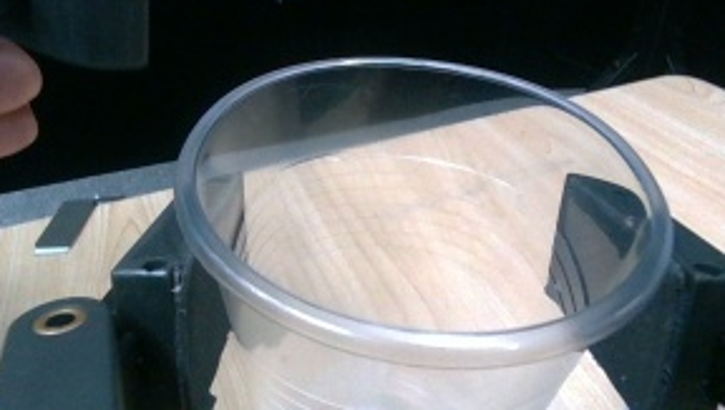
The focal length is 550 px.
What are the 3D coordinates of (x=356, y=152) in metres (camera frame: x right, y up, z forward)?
(-0.001, 0.009, 0.094)

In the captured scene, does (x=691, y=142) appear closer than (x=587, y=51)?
Yes

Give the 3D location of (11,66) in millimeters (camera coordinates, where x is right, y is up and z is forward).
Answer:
(-108, 43, 164)

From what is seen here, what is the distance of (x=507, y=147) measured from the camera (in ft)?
0.306

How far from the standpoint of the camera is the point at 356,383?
0.207 feet

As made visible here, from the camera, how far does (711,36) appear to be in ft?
3.958

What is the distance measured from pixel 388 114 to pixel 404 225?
0.070 ft

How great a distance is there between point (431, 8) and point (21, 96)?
960 millimetres

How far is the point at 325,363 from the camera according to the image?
0.061m

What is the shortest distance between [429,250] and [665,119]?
1.306ft

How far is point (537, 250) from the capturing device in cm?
9.4

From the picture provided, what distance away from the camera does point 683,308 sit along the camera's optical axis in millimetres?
68

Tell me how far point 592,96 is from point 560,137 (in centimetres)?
41.2

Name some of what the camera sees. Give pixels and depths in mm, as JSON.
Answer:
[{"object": "cup", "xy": [406, 293], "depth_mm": 110}]

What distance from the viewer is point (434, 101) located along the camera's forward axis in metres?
0.093

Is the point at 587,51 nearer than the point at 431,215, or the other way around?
the point at 431,215

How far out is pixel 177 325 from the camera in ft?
0.220

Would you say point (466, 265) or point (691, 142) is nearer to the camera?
point (466, 265)
